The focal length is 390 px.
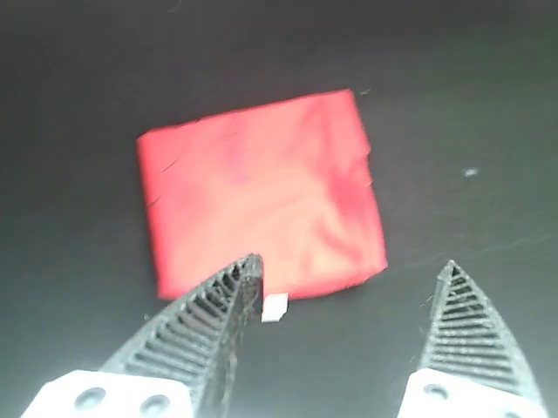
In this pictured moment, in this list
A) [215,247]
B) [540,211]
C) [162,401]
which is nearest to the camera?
[162,401]

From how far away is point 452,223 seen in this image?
0.338 m

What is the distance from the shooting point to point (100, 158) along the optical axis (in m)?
0.317

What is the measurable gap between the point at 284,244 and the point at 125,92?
7.20 inches

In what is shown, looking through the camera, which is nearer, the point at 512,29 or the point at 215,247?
the point at 215,247

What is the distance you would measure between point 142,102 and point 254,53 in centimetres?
10.5

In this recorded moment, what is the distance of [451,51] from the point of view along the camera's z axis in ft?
1.212

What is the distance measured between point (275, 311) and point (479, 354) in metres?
0.231

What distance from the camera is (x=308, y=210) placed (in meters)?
0.303

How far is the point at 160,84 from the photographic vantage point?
33.5cm

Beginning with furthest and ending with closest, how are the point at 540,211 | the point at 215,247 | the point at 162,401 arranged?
the point at 540,211 → the point at 215,247 → the point at 162,401

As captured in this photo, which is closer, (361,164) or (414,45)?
(361,164)

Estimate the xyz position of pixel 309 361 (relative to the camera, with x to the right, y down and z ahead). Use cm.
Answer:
(2.7, 12.2, 30.4)

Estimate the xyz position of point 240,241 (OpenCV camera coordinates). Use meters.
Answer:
(-0.025, 0.028, 0.290)

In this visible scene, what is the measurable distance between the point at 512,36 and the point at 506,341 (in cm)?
39.1

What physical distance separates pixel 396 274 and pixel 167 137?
21.3 cm

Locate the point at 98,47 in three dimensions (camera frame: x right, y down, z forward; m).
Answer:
(-0.148, -0.131, 0.335)

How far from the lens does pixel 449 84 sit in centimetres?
36.3

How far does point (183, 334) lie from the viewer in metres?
0.093

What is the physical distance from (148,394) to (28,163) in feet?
0.975

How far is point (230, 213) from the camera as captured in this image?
0.960 feet

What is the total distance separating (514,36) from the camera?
37.9 cm

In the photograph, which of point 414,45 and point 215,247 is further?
point 414,45
